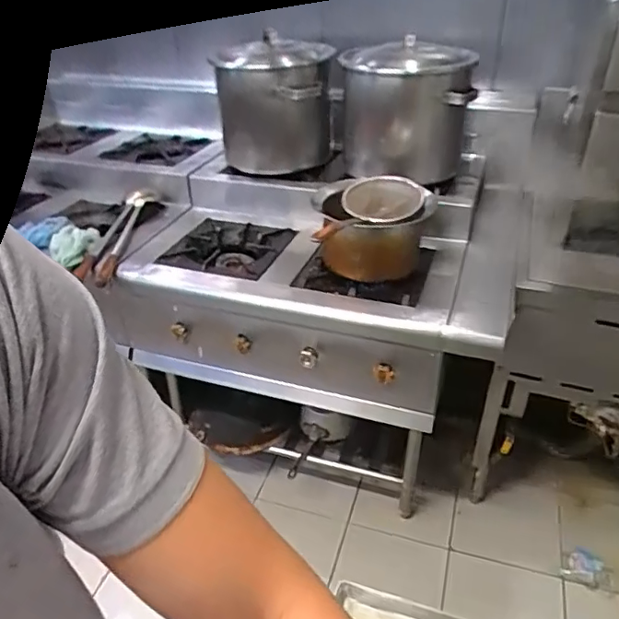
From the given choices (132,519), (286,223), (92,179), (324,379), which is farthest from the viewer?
(92,179)

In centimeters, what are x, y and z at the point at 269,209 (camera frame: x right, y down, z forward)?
(-12.1, -30.2, 165.4)

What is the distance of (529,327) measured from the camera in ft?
4.205

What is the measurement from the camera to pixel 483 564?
5.102 feet

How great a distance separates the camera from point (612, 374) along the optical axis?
4.112 feet

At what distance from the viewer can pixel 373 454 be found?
170.1 centimetres

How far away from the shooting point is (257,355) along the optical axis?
1.387 meters

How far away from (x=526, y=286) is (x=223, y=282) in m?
0.727

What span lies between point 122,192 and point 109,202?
0.053 meters

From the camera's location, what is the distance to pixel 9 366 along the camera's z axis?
24.5 cm

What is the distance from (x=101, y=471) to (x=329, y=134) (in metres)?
1.769

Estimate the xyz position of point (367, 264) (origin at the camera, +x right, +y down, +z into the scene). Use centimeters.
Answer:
(13.4, -10.4, 127.2)

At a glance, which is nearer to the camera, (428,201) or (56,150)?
(428,201)

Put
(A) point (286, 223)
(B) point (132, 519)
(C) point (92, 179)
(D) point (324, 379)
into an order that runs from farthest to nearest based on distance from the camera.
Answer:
(C) point (92, 179), (A) point (286, 223), (D) point (324, 379), (B) point (132, 519)

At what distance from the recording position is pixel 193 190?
1.791 meters

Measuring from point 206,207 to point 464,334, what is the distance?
3.197 ft

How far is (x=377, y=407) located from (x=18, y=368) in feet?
3.798

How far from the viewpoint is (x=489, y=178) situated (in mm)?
1773

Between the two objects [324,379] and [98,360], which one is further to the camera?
[324,379]

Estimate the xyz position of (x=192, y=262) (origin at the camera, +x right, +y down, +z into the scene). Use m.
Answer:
(-0.308, -0.122, 1.438)

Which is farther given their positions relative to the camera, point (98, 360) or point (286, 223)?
point (286, 223)

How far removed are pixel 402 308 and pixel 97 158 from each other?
1.287m

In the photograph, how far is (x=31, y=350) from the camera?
25.3 cm
